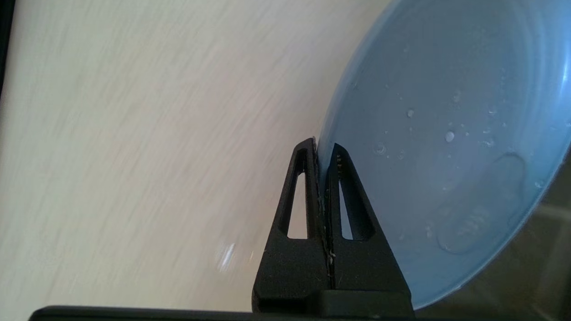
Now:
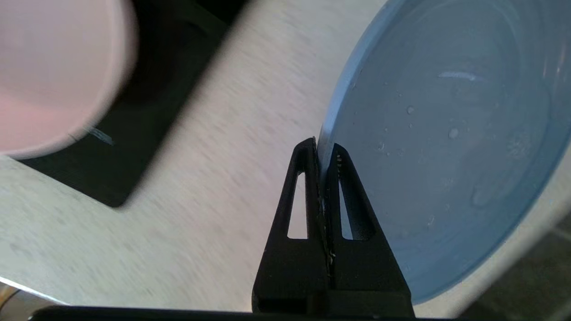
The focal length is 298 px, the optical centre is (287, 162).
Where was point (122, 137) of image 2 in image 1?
out of view
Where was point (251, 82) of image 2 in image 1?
[24, 213]
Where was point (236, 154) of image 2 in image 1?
[40, 275]
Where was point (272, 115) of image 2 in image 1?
[55, 232]
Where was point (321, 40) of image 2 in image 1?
[65, 160]
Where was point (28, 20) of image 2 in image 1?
out of view
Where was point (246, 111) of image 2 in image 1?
[31, 238]
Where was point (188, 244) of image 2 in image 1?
out of view
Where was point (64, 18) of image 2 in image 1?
out of view
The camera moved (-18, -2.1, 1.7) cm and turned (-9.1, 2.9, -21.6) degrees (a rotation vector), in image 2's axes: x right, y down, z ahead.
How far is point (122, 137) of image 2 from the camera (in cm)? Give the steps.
Match in image 1: out of view, so can't triangulate
Estimated depth ≈ 19.3 cm
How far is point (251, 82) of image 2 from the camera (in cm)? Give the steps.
Match in image 1: (24, 213)
Lens distortion: small
Without the rotation = (24, 213) rotated by (9.1, -2.9, 21.6) degrees = (1, 59)
Parallax in x = 1 − 251 = -250 px
Pixels from centre = 1 − 287 = -286 px
Depth = (focal length × move right − pixels from centre × move ahead) ÷ parallax = (298 × (-18) − (-286) × 1.7) ÷ (-250) = (-5364 − (-486.2)) ÷ (-250) = -4877.8 ÷ (-250) = 19.5 cm
